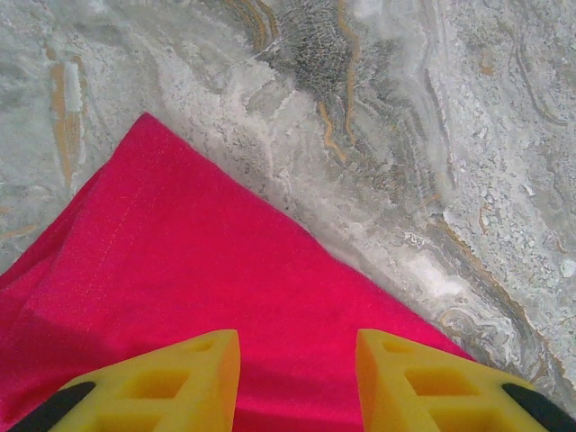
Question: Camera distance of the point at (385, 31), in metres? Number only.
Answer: 0.160

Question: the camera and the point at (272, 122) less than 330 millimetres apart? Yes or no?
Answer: Yes.

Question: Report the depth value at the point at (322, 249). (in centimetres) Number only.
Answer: 16.5

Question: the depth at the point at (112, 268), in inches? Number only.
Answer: 5.8

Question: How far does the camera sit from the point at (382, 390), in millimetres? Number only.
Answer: 67

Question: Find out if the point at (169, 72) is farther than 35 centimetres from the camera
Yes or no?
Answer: No.

